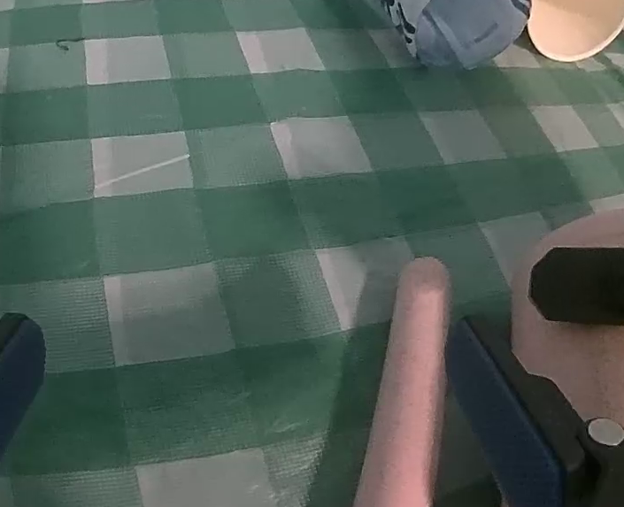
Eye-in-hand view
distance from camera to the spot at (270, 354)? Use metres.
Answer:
About 0.162 m
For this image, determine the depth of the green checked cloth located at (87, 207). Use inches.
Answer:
About 6.7 in
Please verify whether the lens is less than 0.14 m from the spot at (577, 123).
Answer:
No
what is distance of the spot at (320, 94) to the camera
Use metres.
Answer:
About 0.225 m
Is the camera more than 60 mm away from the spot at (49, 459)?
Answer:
Yes
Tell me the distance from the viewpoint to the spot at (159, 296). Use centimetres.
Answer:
About 16.2 cm
